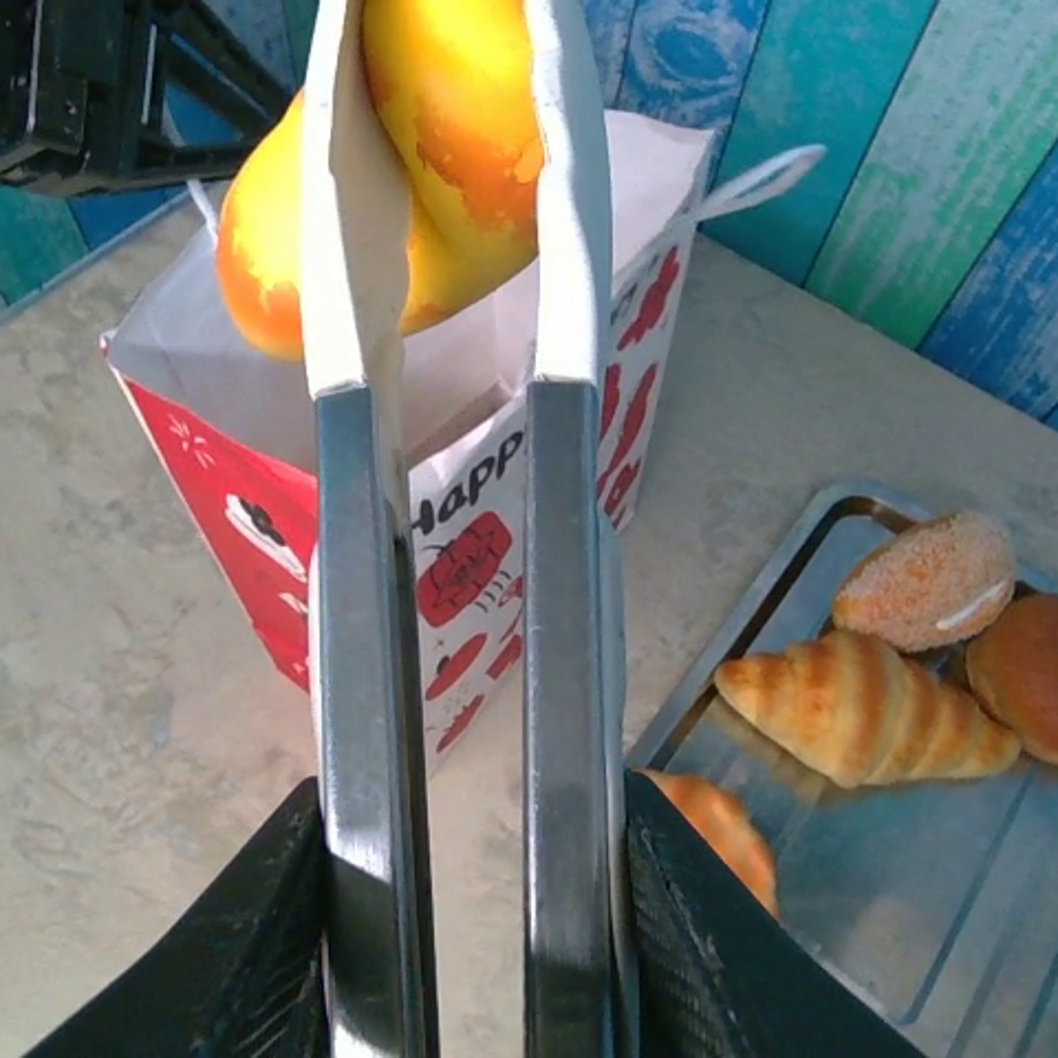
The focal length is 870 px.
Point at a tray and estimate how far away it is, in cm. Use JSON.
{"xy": [977, 904], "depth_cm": 42.4}
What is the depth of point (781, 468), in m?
0.556
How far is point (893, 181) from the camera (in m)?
0.557
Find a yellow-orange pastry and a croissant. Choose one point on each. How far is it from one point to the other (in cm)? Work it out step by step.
Yellow-orange pastry: pixel (713, 810), depth ~ 42.3 cm
Croissant: pixel (869, 717), depth ~ 42.3 cm
Gap in the image plane ~ 9.0 cm
Depth gap = 42.3 - 42.3 = 0.0 cm
Distance = sqrt(gap in the image plane**2 + depth gap**2) = sqrt(9.0**2 + 0.0**2) = 9.0 cm
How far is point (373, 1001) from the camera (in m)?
0.076
